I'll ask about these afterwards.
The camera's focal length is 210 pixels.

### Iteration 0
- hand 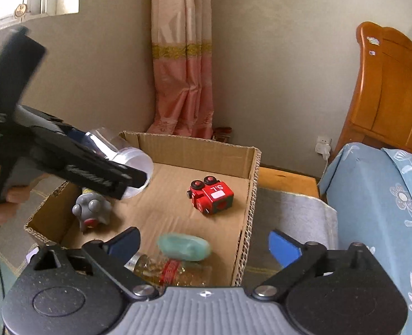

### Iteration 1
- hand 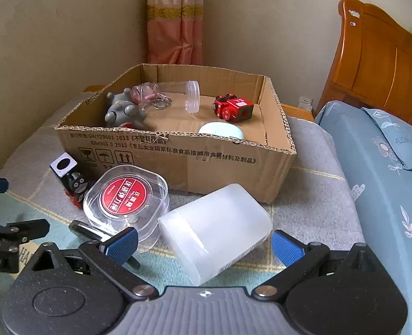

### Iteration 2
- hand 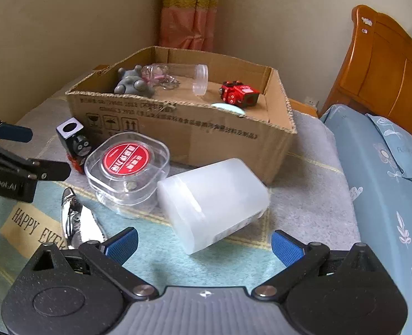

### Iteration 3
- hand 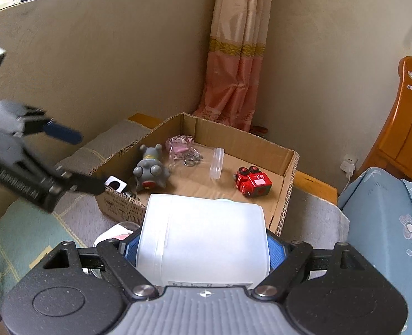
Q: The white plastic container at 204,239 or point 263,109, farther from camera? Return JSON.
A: {"result": "point 263,109"}
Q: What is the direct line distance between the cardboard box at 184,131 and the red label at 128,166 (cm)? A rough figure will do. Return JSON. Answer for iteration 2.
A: {"result_cm": 6}
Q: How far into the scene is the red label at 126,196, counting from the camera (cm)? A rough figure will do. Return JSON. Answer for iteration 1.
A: {"result_cm": 18}
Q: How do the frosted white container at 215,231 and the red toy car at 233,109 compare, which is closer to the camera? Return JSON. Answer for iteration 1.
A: {"result": "frosted white container"}
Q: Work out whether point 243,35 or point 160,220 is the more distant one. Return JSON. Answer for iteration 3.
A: {"result": "point 243,35"}
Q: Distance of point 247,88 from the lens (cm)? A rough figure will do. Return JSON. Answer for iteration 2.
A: {"result_cm": 33}
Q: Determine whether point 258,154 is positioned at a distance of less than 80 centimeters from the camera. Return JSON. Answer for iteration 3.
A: {"result": true}
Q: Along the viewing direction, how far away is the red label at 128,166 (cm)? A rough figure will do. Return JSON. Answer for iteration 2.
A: {"result_cm": 18}
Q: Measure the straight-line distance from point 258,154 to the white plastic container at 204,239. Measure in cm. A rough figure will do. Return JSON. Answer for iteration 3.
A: {"result_cm": 33}
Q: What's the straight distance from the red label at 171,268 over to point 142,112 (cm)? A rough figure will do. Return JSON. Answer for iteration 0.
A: {"result_cm": 79}
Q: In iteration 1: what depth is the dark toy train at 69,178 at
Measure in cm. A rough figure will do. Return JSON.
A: {"result_cm": 18}
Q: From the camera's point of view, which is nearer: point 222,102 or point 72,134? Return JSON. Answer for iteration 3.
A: {"result": "point 72,134"}
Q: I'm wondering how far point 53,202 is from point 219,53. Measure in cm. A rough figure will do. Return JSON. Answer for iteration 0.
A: {"result_cm": 100}
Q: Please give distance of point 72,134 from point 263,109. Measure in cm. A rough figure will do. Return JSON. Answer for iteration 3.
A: {"result_cm": 109}
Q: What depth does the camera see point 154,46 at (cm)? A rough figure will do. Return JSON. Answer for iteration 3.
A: {"result_cm": 57}
